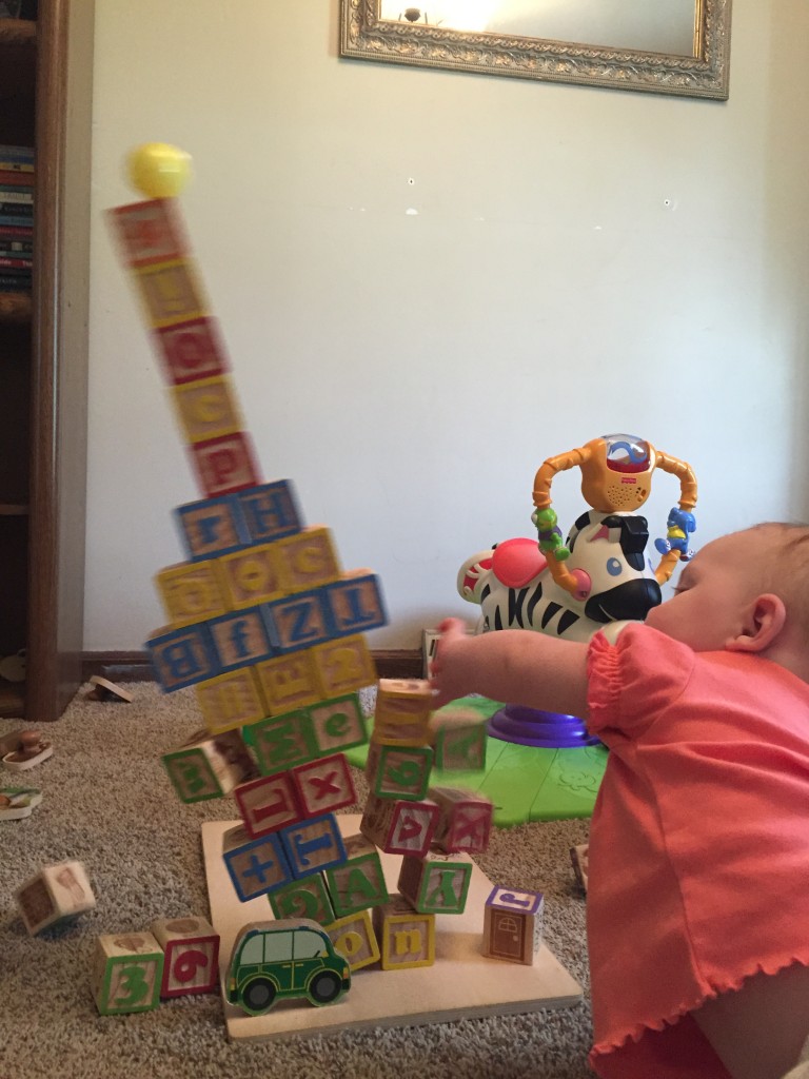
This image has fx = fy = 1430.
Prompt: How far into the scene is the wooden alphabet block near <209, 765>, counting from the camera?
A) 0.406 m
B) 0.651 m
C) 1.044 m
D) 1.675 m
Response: C

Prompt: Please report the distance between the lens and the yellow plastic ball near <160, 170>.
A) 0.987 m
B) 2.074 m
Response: A

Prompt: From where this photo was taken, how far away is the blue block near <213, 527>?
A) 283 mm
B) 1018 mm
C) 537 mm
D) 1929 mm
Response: B

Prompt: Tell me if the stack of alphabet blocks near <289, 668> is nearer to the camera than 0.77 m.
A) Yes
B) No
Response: B

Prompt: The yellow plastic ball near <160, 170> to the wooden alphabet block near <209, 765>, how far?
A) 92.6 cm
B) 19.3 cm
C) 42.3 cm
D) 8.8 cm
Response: C

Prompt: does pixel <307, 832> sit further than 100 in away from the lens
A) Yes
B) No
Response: B

